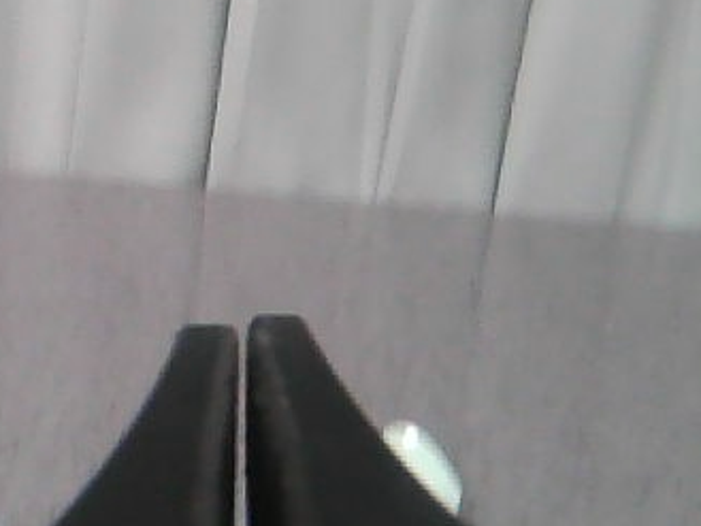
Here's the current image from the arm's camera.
Tell me how far into the scene the spot at pixel column 314, row 43 sits, measured from the camera. Round it.
31 inches
The spot at pixel column 689, row 390 closer than the spot at pixel column 584, row 467? Reply YES or NO.
NO
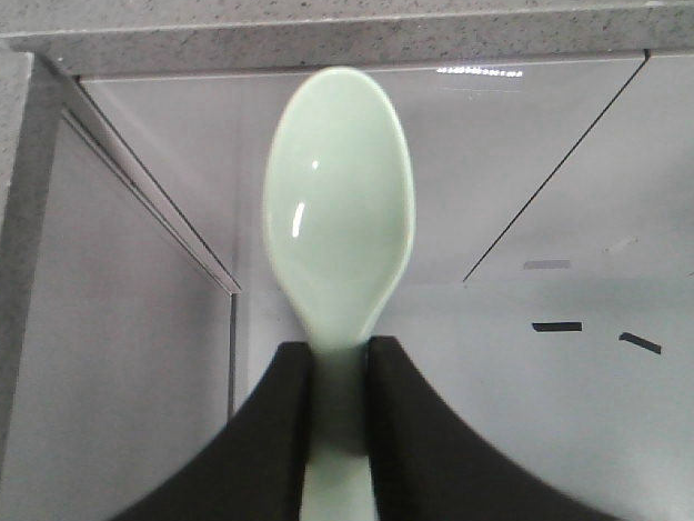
Tell me how far into the scene the spot at pixel column 645, row 430 sits, measured from the camera. Round it.
44 inches
The spot at pixel column 17, row 111 closer than the spot at pixel column 58, row 392? Reply YES or NO.
YES
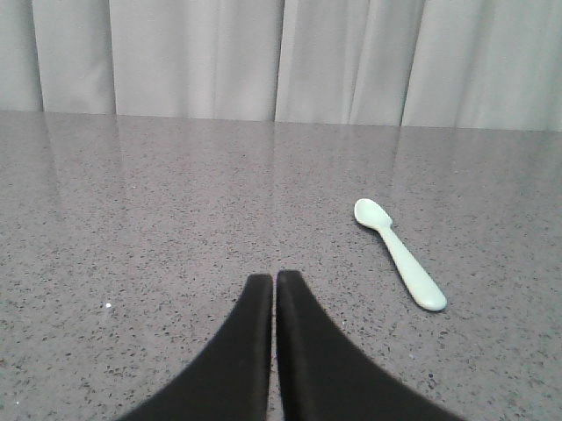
Tell me how far into the scene the spot at pixel column 49, row 283 sits, measured from the camera. Round it.
12 inches
The spot at pixel column 162, row 397 closer than the spot at pixel column 182, row 239? Reply YES or NO.
YES
